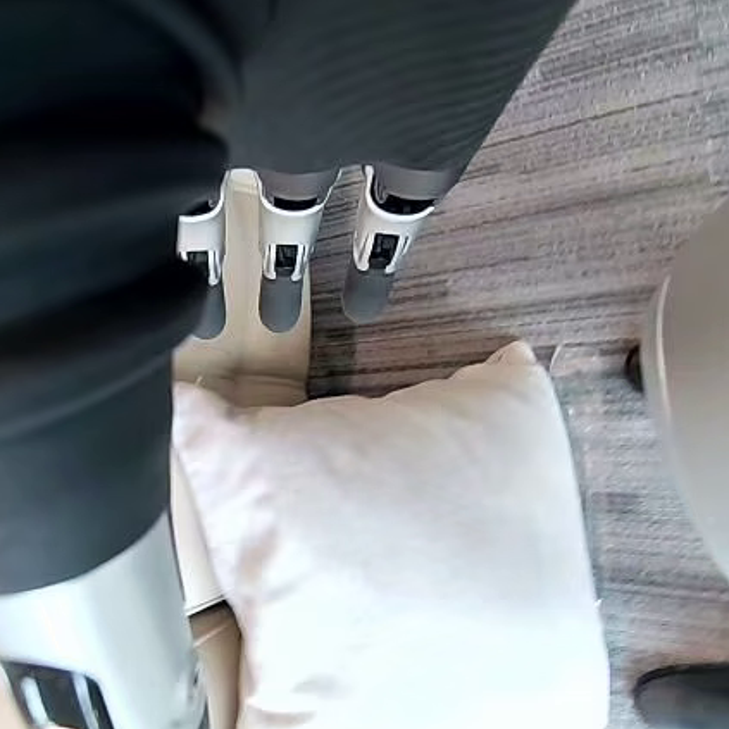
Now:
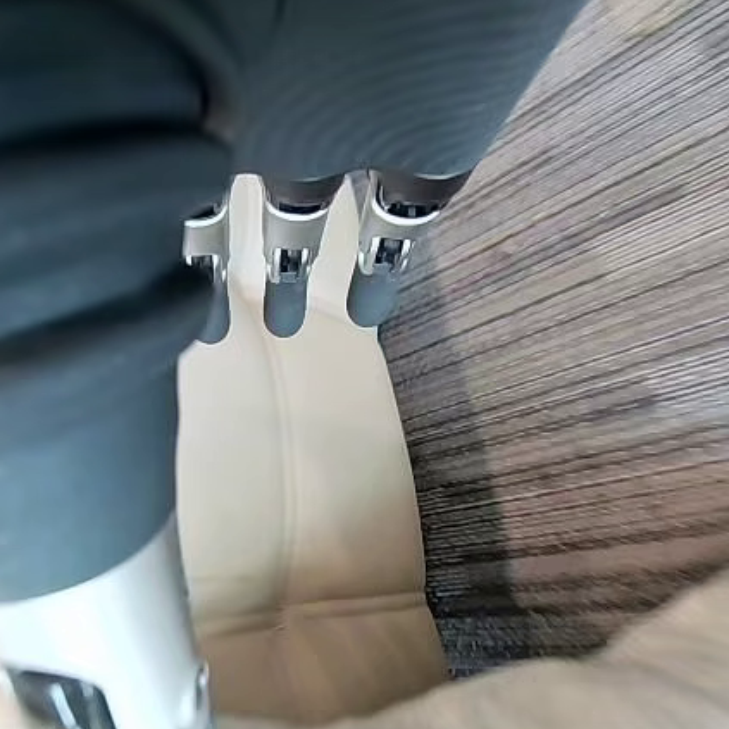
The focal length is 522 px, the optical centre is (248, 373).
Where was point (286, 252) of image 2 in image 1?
on the gripper
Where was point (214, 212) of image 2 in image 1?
on the gripper
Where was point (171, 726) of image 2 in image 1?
on the gripper
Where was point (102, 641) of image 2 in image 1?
on the gripper
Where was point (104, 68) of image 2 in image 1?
on the gripper
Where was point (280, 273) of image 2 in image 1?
on the gripper
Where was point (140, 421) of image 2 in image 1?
on the gripper
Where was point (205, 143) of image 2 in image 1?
on the gripper
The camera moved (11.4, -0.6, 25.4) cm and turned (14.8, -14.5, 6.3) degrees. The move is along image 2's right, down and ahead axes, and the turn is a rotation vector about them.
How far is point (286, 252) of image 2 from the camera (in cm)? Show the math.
Same point in image 1: it moves with the camera, so can't triangulate
Depth by eye ≈ 16.1 cm
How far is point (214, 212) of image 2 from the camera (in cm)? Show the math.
Same point in image 1: it moves with the camera, so can't triangulate
Depth by eye ≈ 13.0 cm
